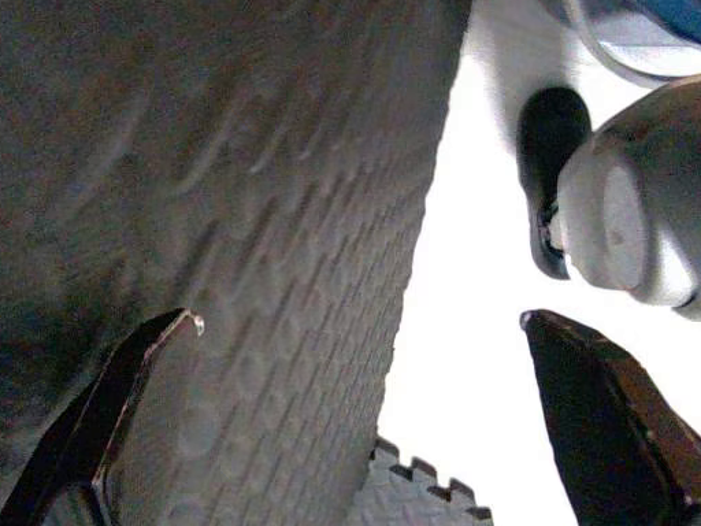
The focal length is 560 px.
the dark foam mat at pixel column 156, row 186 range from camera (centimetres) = 11
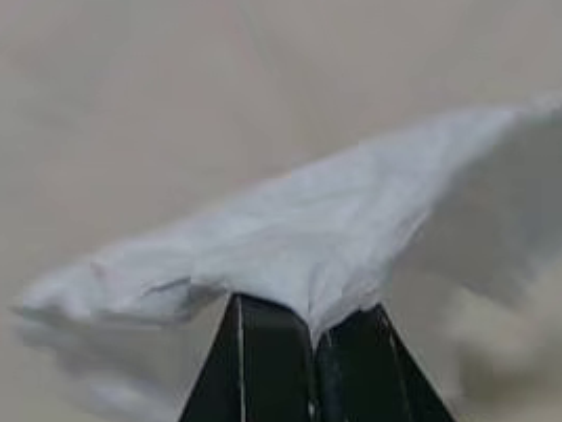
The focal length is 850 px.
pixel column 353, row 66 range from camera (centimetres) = 28
